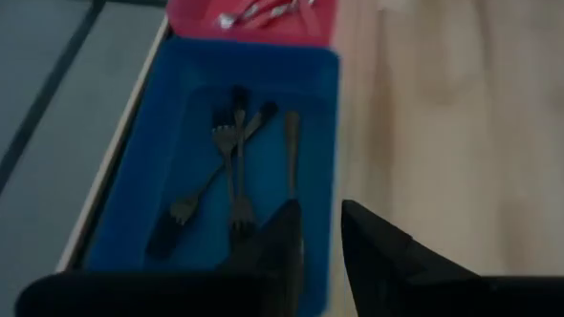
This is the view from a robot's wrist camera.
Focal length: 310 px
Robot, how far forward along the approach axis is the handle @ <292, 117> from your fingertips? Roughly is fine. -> 10 inches
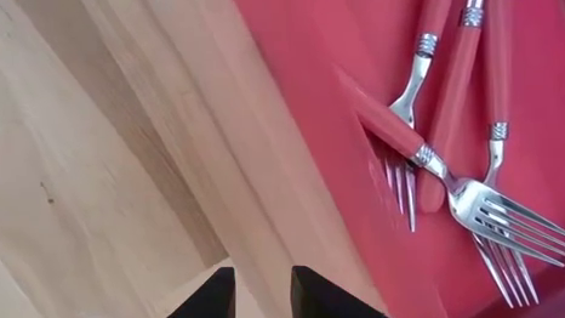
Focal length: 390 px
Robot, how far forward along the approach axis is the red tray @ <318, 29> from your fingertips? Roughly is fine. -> 5 inches
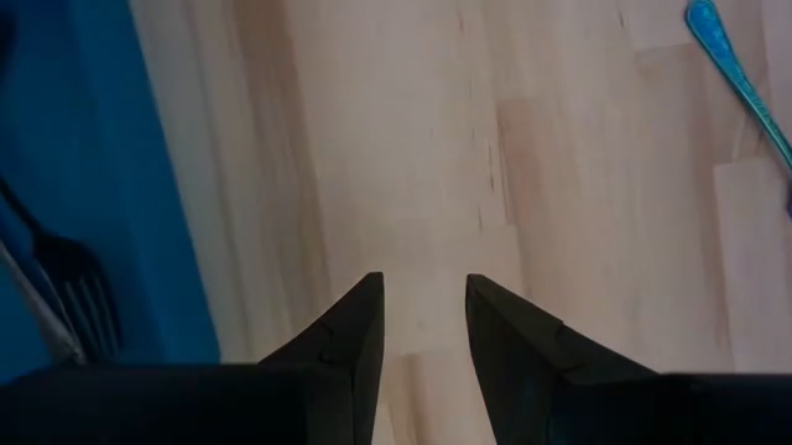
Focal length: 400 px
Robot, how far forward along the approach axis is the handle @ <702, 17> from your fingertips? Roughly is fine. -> 7 inches
